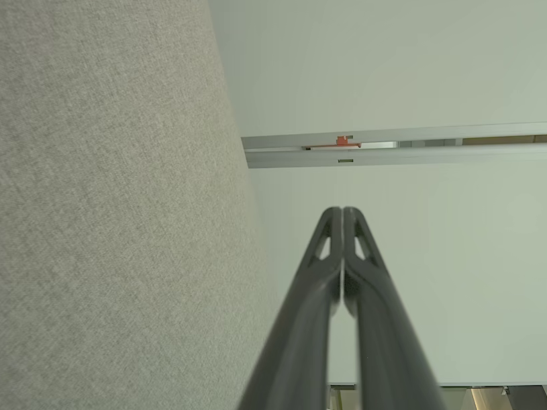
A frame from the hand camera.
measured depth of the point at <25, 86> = 161mm.
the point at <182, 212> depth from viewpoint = 273mm.
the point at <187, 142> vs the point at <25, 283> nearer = The point at <25, 283>.
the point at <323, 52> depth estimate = 636mm.
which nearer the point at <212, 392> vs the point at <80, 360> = The point at <80, 360>.
